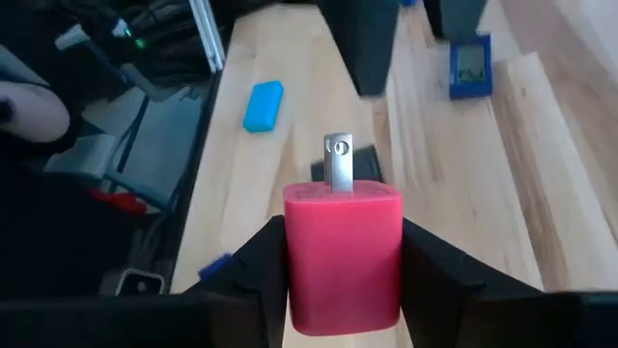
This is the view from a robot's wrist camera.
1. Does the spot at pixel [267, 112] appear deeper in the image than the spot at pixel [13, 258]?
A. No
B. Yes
A
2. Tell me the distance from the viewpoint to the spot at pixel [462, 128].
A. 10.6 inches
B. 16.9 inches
A
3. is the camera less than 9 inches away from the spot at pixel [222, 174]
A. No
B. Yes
A
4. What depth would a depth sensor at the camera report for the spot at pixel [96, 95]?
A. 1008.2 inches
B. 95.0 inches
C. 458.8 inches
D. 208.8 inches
B
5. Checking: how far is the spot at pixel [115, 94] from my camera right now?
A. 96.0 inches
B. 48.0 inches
A
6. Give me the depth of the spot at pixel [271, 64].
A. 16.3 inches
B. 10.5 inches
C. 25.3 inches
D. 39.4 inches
A
